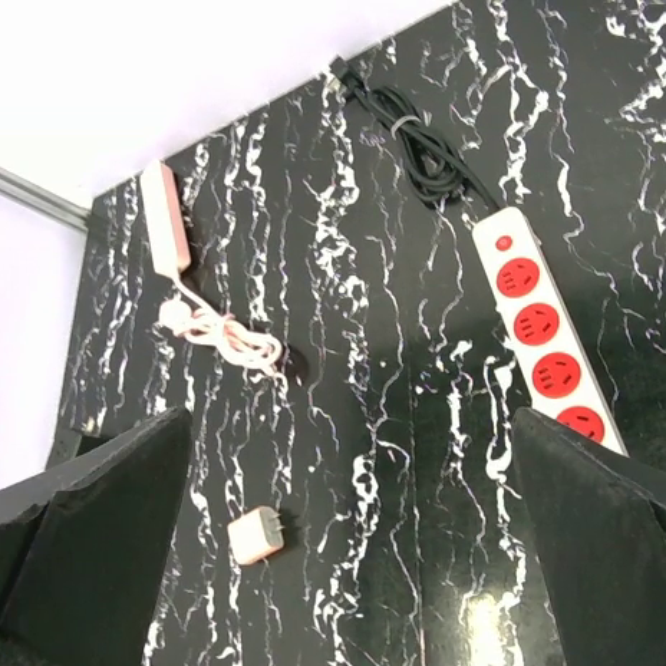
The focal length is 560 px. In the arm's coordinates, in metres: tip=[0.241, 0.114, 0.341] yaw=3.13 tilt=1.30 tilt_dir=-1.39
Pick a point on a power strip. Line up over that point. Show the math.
Power strip: pixel (544, 338)
Spot straight below the gripper: (605, 513)
Offset right in the picture ≈ -0.018 m
Offset up in the picture ≈ 0.130 m
Picture right, in the arm's axes = (cos(yaw), sin(yaw)) = (cos(3.13), sin(3.13)) = (-1.000, 0.012)
Picture up, in the arm's axes = (-sin(yaw), cos(yaw)) = (-0.012, -1.000)
Move = offset right × picture right + offset up × picture up = -0.018 × (-1.000, 0.012) + 0.130 × (-0.012, -1.000) = (0.016, -0.130) m
Goal = tip + move = (0.241, 0.114) + (0.016, -0.130) = (0.257, -0.016) m
Distance to move = √(0.016² + (-0.130)²) = 0.131 m
Lined up to begin with (within 0.02 m)? 0.131 ≥ 0.02, so no
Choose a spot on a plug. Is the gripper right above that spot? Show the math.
Plug: pixel (257, 536)
Spot straight below the gripper: (605, 513)
Offset right in the picture ≈ -0.309 m
Offset up in the picture ≈ -0.007 m
Picture right, in the arm's axes = (cos(yaw), sin(yaw)) = (cos(3.13), sin(3.13)) = (-1.000, 0.012)
Picture up, in the arm's axes = (-sin(yaw), cos(yaw)) = (-0.012, -1.000)
Move = offset right × picture right + offset up × picture up = -0.309 × (-1.000, 0.012) + (-0.007) × (-0.012, -1.000) = (0.309, 0.003) m
Goal = tip + move = (0.241, 0.114) + (0.309, 0.003) = (0.550, 0.117) m
Distance to move = √(0.309² + 0.003²) = 0.309 m
Lined up (within 0.02 m)? 0.309 ≥ 0.02, so no
